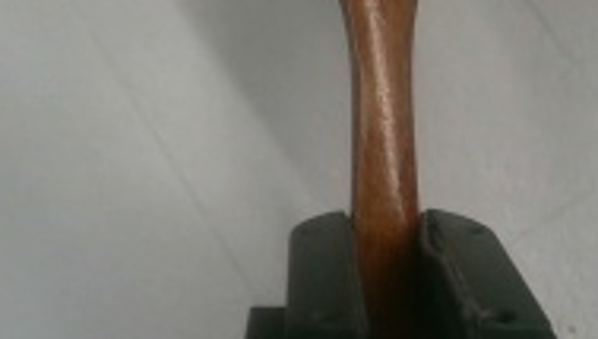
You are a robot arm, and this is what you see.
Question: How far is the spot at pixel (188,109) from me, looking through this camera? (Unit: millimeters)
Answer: The camera is 169 mm from the spot at pixel (188,109).

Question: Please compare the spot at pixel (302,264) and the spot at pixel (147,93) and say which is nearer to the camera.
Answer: The spot at pixel (302,264) is nearer.

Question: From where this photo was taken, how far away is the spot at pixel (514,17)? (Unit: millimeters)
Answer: The camera is 167 mm from the spot at pixel (514,17).

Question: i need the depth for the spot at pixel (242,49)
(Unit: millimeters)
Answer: Depth: 171 mm.

